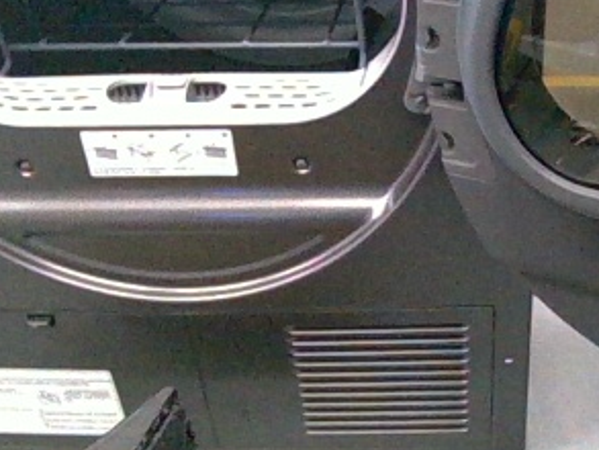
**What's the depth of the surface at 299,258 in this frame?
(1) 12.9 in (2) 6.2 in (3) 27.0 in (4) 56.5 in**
(3)

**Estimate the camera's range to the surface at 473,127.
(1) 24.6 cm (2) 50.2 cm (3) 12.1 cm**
(2)

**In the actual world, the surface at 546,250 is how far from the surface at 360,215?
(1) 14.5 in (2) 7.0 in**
(2)

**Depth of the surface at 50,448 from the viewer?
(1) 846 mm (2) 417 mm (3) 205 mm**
(1)

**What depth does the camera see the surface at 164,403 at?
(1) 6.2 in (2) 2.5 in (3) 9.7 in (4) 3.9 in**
(4)

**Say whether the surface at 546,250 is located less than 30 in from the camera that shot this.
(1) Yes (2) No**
(1)

